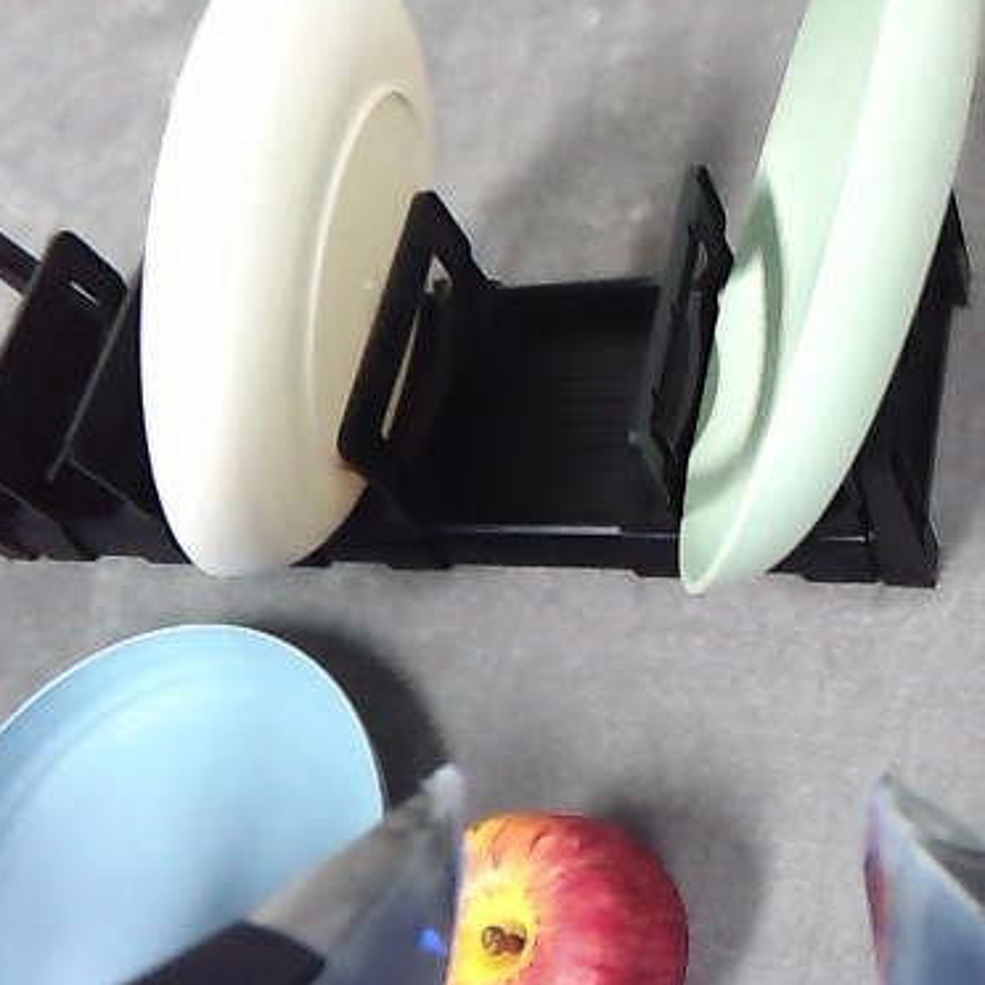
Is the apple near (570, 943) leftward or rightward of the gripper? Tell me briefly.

Left, as far as I can tell.

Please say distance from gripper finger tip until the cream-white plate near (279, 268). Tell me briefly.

Something like 21.9cm.

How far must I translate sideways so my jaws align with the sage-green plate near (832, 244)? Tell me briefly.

I'd say 3.3cm right.

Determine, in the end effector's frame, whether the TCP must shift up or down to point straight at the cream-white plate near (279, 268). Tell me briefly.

Go up.

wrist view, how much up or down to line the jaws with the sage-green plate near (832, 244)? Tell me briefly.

Around 5.0cm up, I think.

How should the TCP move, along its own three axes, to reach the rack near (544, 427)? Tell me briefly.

Shift 4.5cm left, 3.5cm down and 32.1cm forward.

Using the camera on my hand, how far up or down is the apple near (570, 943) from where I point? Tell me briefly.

12.1cm down.

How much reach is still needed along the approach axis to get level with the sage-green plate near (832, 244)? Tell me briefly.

Something like 12.6cm.

